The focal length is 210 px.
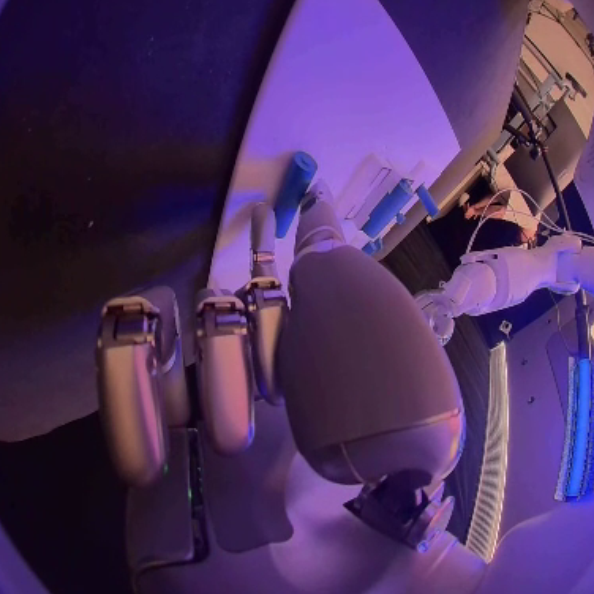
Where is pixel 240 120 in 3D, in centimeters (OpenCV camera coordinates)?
(-2.5, -6.0, 7.7)

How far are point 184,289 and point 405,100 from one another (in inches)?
7.76

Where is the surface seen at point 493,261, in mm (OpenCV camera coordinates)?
(400, -46, 318)

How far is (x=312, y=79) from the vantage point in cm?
7.2

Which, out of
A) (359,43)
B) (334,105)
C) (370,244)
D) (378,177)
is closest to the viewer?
(359,43)

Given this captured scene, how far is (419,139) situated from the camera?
0.526 ft

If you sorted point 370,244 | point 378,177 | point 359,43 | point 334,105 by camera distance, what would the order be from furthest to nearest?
point 370,244 → point 378,177 → point 334,105 → point 359,43

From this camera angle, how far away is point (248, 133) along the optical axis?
0.262ft

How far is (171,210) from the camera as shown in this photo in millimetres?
93

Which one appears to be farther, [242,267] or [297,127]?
[242,267]

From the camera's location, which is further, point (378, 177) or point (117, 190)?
point (378, 177)

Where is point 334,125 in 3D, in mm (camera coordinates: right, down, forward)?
(20, -76, 101)

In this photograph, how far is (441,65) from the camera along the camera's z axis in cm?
9.2

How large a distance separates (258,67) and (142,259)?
4.00 inches

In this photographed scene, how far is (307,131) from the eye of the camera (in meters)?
0.096

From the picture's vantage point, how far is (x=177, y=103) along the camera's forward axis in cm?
5.7

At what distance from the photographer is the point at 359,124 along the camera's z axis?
109 mm

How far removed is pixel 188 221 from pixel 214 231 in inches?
0.77

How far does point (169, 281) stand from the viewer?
0.135m

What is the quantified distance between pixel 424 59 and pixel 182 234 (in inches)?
6.78

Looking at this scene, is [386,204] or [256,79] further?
[386,204]

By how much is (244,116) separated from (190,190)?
0.039m

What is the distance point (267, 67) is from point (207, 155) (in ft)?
0.133
